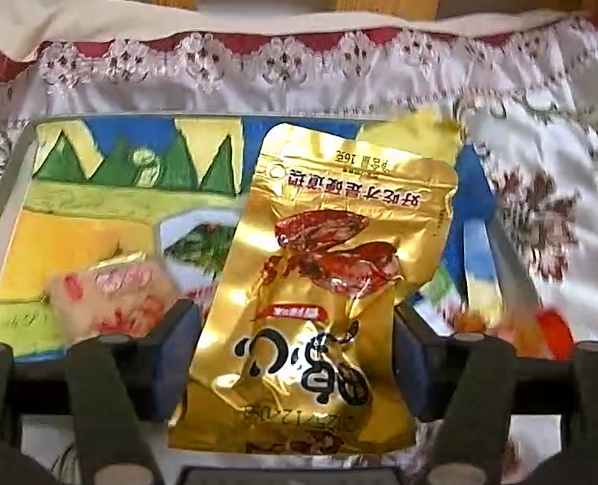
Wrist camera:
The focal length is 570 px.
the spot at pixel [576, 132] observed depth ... 48.3 cm.
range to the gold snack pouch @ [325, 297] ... 15.6 cm.
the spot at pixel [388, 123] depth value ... 46.4 cm.
